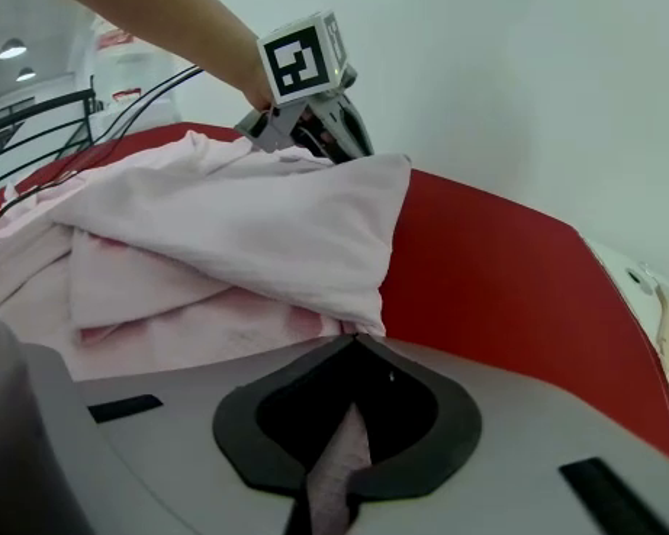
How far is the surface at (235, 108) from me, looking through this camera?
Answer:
About 494 mm from the camera.
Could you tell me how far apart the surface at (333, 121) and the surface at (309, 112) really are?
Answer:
The distance is about 25 mm.
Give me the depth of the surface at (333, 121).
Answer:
It's about 185 mm away.
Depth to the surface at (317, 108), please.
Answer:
169 mm from the camera.
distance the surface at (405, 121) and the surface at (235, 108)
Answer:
Approximately 480 mm.
